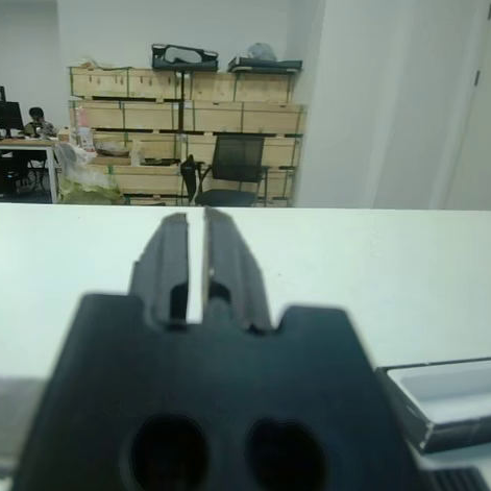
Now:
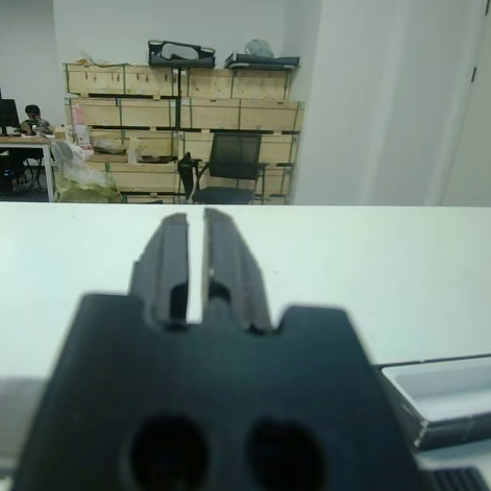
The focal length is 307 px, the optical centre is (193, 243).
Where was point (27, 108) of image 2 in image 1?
[31, 111]
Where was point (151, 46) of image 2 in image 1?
[155, 50]
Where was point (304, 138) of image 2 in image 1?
[307, 141]
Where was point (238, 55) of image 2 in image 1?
[241, 59]
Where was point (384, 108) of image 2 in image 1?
[387, 112]
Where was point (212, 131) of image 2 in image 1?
[214, 134]
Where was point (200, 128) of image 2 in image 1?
[203, 131]
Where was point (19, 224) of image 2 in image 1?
[23, 225]
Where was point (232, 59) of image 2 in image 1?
[235, 63]
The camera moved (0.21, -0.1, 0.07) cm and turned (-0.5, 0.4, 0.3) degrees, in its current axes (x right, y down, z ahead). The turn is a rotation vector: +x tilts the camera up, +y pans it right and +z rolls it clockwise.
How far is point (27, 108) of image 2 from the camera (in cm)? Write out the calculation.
Same point in image 1: (31, 111)
Lens distortion: small
Corrected for the turn = (31, 111) rotated by (0.5, -0.4, -0.3) degrees = (27, 108)
Parallax in x = 27 - 27 = 0 px, too small to triangulate
Depth by eye ≈ 347.6 cm
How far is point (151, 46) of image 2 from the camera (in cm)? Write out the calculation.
Same point in image 1: (155, 50)
Lens distortion: small
Corrected for the turn = (155, 50) rotated by (0.5, -0.4, -0.3) degrees = (152, 46)
Parallax in x = 152 - 151 = 1 px, too small to triangulate
Depth by eye ≈ 235.3 cm
